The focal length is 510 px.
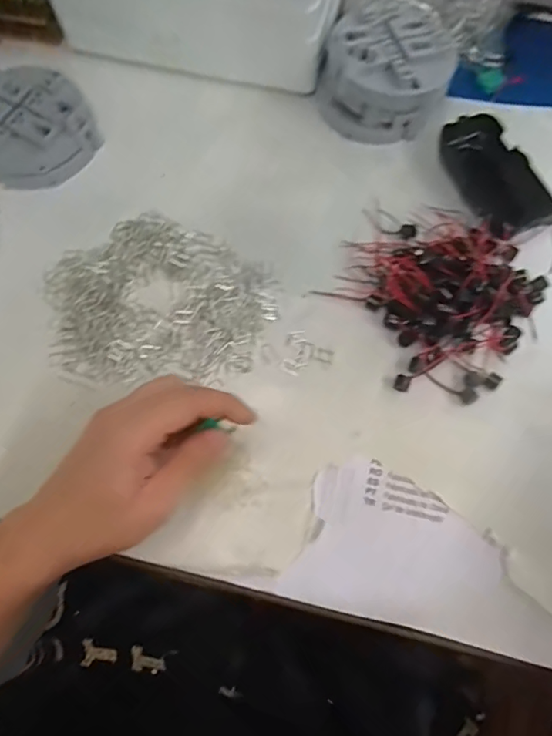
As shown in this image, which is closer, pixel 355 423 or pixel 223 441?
pixel 223 441

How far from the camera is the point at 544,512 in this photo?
1.115 ft

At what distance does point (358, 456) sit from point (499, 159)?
0.275 metres

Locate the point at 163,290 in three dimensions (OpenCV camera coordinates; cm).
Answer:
(-8.8, -6.0, 40.6)

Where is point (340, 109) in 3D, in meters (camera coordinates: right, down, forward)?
(0.056, -0.222, 0.451)

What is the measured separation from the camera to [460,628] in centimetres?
31.4

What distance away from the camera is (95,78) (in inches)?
17.73

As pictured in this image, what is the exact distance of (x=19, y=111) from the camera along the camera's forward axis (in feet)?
1.396

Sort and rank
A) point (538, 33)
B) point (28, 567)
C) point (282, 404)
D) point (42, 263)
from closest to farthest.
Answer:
point (28, 567) → point (282, 404) → point (42, 263) → point (538, 33)

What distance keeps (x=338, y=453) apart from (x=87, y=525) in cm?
17.0

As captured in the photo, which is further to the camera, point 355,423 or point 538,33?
point 538,33

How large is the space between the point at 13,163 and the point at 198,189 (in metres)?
0.150

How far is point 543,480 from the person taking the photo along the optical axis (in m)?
0.347

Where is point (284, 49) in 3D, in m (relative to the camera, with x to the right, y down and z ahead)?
(0.007, -0.259, 0.430)

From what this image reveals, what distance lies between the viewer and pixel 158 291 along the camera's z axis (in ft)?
1.334

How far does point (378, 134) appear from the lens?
451 mm

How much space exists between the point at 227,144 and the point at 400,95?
0.480 feet

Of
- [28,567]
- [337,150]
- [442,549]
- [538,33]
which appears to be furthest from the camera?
[538,33]

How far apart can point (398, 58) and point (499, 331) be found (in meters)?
0.232

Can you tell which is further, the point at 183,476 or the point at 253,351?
the point at 253,351

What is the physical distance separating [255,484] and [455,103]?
0.370 meters

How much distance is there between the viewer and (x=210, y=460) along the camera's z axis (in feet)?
1.032

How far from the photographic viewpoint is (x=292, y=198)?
0.433 metres
